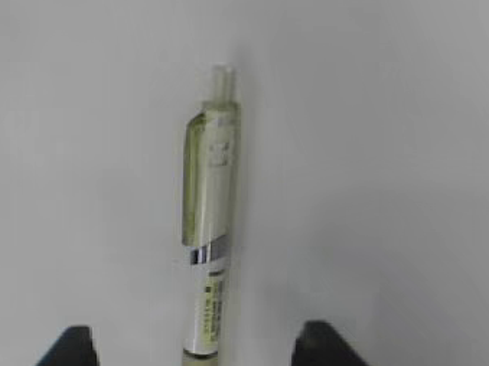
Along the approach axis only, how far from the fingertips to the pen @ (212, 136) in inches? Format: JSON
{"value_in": 4.0}
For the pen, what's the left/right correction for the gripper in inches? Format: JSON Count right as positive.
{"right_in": 0.3}
